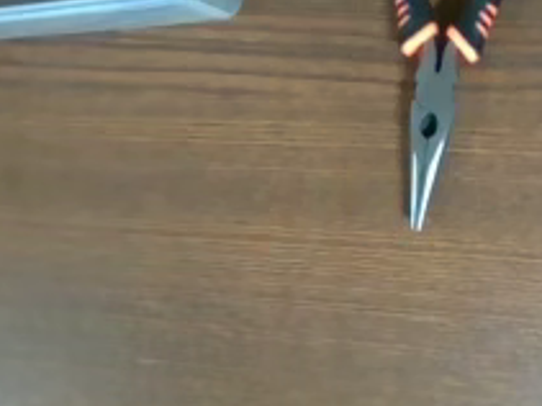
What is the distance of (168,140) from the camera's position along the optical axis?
40.4 centimetres

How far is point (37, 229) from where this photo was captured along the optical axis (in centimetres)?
42.0

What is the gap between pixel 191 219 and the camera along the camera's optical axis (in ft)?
1.321

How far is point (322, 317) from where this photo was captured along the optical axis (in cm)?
39.0

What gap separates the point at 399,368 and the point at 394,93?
126 millimetres

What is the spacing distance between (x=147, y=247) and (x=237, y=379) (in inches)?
3.05

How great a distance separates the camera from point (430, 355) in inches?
14.97

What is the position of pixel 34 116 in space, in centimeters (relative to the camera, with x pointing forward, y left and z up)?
(41.9, 11.8, 4.3)

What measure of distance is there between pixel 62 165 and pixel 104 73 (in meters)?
0.050

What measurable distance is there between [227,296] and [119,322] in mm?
58

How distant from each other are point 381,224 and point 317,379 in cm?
7.9

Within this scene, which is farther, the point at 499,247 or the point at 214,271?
the point at 214,271

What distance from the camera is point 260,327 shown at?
0.397m

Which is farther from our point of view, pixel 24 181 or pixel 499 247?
pixel 24 181

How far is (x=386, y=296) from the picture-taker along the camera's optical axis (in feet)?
1.260

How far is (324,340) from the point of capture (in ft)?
1.281

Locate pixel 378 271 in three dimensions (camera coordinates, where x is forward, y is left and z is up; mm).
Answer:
(385, -50, -32)

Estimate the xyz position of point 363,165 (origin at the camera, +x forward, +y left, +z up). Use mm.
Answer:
(385, -42, 17)

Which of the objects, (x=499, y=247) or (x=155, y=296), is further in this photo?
(x=155, y=296)

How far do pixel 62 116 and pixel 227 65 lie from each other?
3.43 inches

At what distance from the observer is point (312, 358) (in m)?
0.392
